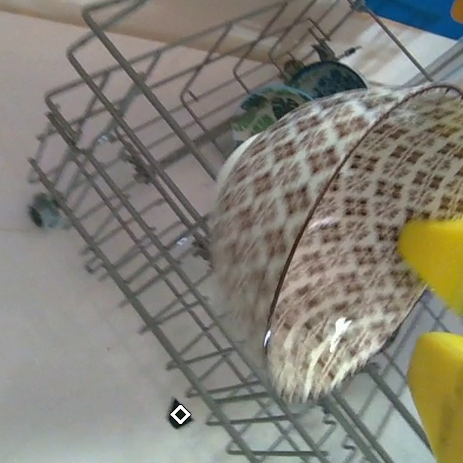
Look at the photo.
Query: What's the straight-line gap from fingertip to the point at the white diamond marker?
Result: ~0.38 meters
